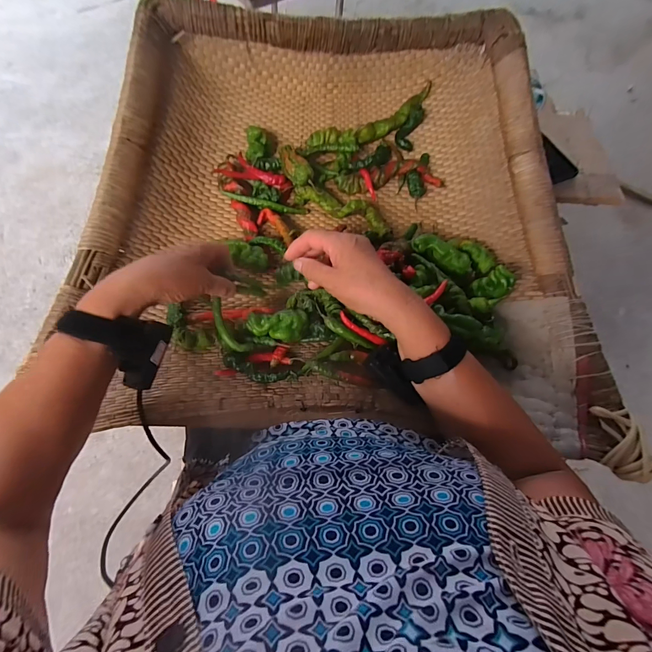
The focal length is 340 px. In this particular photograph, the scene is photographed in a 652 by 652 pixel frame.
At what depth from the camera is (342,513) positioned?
8.88 inches

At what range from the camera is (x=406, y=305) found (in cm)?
32.5

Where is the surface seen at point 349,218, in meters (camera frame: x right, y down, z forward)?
(0.035, -0.169, 0.543)

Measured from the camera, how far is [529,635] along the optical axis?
0.547 feet

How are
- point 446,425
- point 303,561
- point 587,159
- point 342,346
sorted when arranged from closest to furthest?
point 303,561
point 446,425
point 342,346
point 587,159

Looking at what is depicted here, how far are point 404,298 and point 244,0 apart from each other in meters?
1.126

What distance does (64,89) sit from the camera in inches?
50.66

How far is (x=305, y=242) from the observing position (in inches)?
14.50

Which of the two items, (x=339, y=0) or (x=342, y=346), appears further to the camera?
(x=339, y=0)

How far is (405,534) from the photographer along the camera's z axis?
0.212m

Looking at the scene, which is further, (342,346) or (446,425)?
(342,346)

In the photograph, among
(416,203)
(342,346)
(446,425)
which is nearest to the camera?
(446,425)

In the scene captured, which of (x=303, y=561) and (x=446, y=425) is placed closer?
(x=303, y=561)

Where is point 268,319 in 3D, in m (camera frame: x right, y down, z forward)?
(-0.069, -0.008, 0.406)

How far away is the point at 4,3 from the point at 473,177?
242.8 cm

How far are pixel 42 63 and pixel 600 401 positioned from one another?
6.918 feet

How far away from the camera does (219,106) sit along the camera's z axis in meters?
0.566

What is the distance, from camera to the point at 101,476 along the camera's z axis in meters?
0.758

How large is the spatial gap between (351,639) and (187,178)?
22.06 inches

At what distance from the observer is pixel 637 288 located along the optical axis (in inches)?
45.37

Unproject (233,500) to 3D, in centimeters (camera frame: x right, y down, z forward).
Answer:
(-6.5, 12.1, 23.6)

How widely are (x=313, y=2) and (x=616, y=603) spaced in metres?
1.602

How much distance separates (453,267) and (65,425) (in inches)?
18.09
